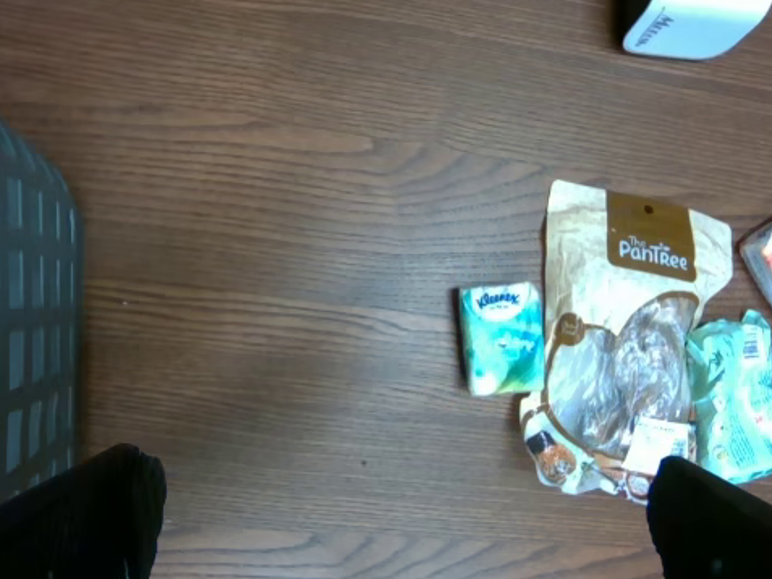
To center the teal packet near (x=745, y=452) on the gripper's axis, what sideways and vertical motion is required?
Right: 25.5cm; down: 20.5cm.
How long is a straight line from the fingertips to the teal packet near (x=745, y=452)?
Approximately 39.7cm.
